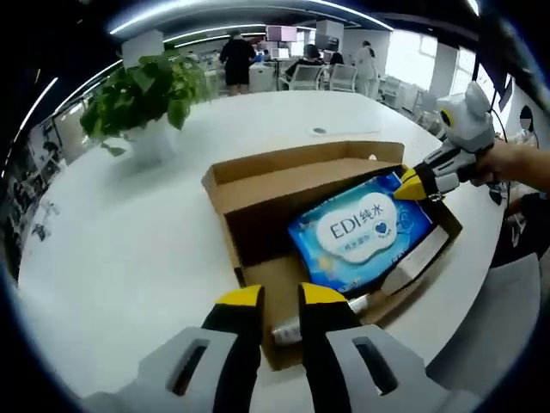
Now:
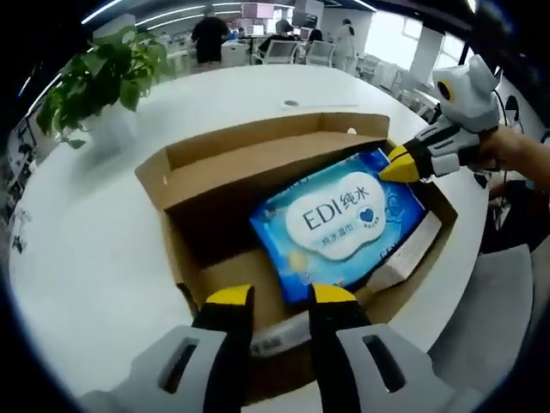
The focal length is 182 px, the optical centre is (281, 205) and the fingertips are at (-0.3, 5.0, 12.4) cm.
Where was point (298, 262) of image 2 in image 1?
[325, 264]
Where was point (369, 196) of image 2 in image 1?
[384, 212]
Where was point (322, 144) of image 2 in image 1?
[347, 169]
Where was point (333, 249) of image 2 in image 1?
[353, 254]
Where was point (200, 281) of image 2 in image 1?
[247, 275]
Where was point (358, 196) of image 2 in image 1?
[375, 212]
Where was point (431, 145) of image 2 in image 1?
[436, 167]
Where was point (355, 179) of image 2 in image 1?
[372, 198]
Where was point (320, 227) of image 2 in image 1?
[343, 237]
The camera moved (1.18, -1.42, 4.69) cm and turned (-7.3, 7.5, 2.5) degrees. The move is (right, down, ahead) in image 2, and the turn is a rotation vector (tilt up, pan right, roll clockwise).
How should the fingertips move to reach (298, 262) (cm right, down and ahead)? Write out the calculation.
Match in image 1: (325, 264)
Lens distortion: small
With the camera's turn undone = (325, 264) rotated by (7.3, -7.5, -2.5) degrees = (301, 237)
Disparity in y = 237 - 262 = -25 px
Pixels from centre = 237 - 205 = 32 px
Depth = (focal length · move down - pixels from centre · move ahead) / disparity = (182 · (-1.42) - 32 · 4.69) / (-25) = (-258.44 - 150.08) / (-25) = -408.52 / (-25) = 16.3 cm
Right of the camera ≈ 1.6 cm
Down from the camera ≈ 5.3 cm
From the fingertips = (right, down, depth) - fingertips = (1.6, 5.3, 16.3) - (-0.3, 5.0, 12.4) = (1.9, 0.3, 3.9) cm
Between the fingers? no
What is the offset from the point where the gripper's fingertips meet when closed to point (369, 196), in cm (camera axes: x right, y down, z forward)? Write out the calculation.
Match in image 1: (384, 212)
Lens distortion: too large to triangulate
Depth ≈ 17.7 cm
Right of the camera ≈ 9.3 cm
Down from the camera ≈ -0.9 cm
From the fingertips = (right, down, depth) - fingertips = (9.3, -0.9, 17.7) - (-0.3, 5.0, 12.4) = (9.6, -5.9, 5.3) cm
Between the fingers? no
